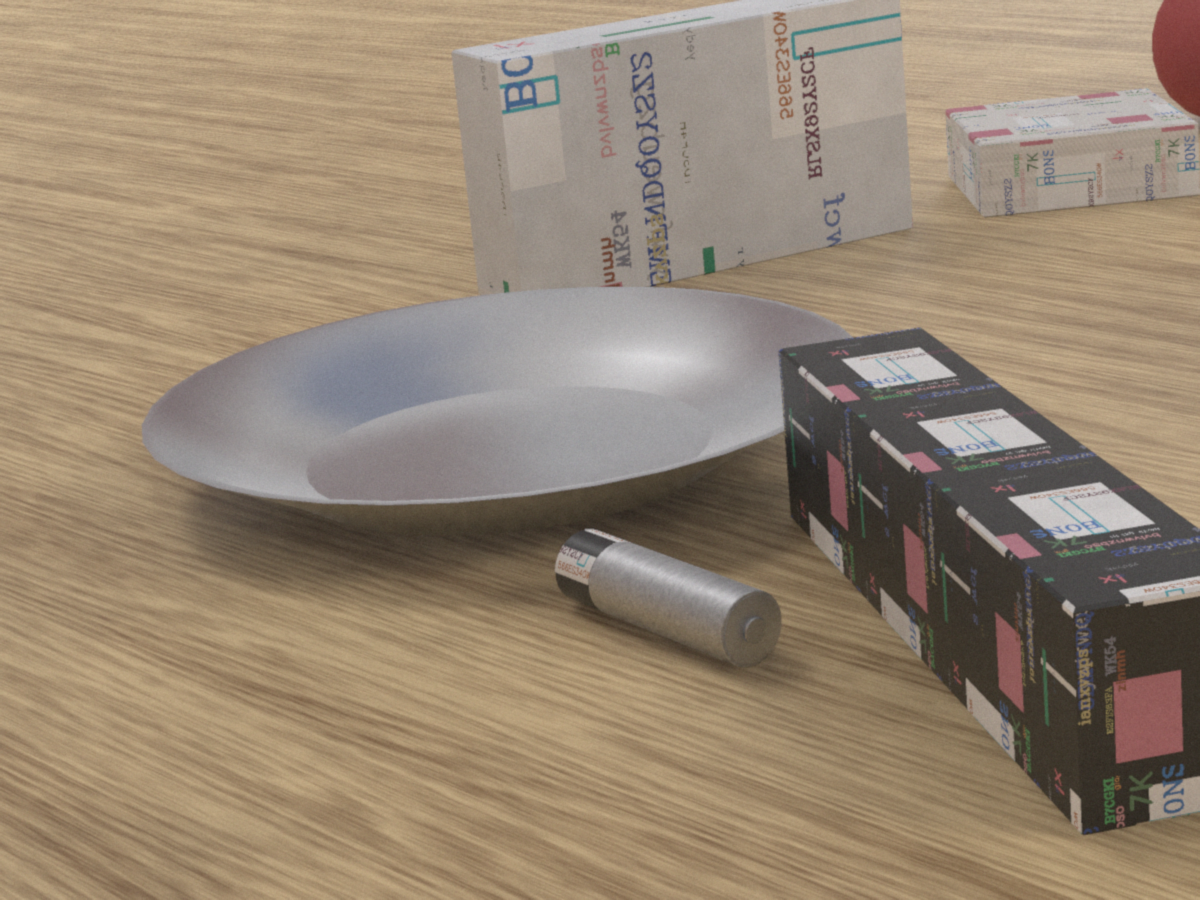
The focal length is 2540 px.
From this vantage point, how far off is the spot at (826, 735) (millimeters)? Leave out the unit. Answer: 546
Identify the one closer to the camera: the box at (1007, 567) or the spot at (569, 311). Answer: box at (1007, 567)
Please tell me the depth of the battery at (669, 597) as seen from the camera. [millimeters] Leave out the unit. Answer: 593
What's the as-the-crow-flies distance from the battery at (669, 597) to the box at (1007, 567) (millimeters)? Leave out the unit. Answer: 107
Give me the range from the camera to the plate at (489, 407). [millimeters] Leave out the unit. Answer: 787
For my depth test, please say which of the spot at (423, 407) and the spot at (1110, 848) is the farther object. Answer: spot at (423, 407)
